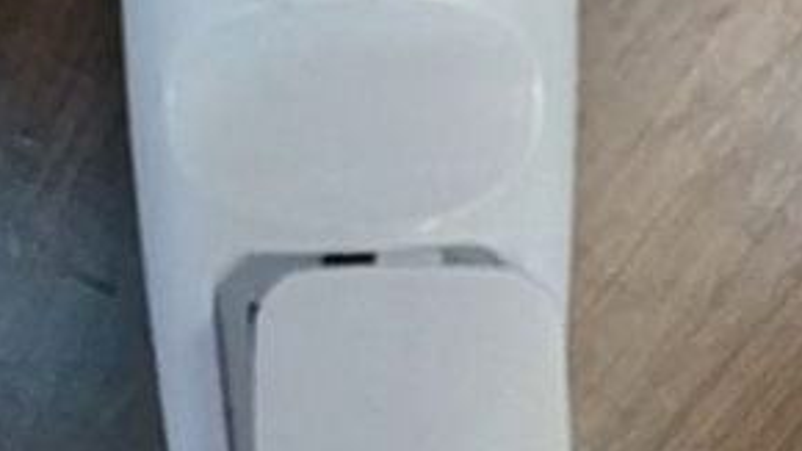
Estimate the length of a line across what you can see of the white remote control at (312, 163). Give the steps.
Actual size ≈ 4.2 cm
Endpoints: (136, 163), (571, 163)
Apparent size = 571 − 136 = 435 px
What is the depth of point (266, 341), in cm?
7.7
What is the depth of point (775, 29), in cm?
10.3
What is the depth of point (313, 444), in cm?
7.3
